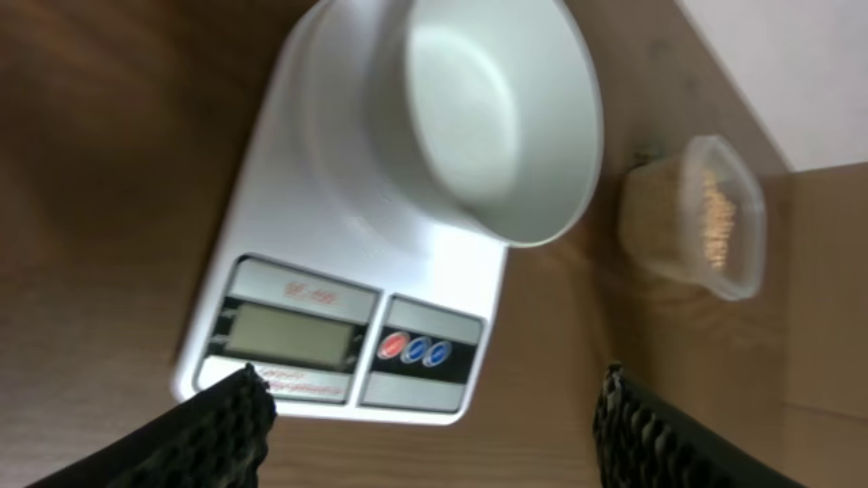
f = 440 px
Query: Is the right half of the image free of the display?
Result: yes
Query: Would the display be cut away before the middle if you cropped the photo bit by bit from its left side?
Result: yes
